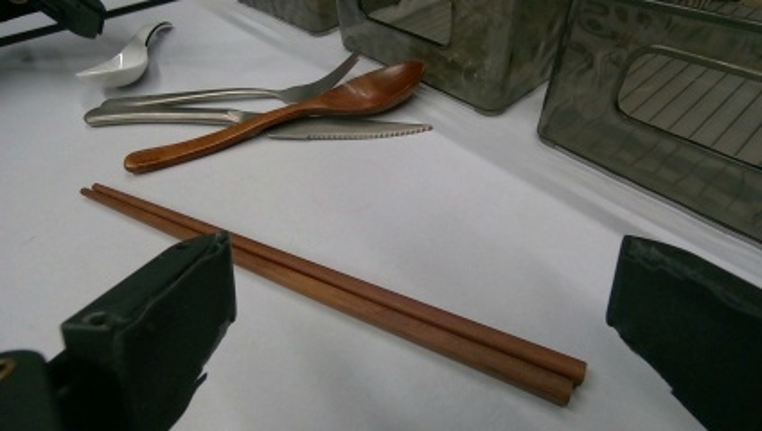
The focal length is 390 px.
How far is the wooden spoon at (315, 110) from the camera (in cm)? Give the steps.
Real size ≈ 17.5 cm
Edges: (134, 171), (420, 76)
Apparent size = √((420 − 134)² + (171 − 76)²) = 301 px
Distance = focal length × real size / apparent size = 390 × 17.5 / 301 = 22.7 cm
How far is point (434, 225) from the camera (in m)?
0.177
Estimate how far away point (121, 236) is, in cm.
19.1
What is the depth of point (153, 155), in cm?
22.4
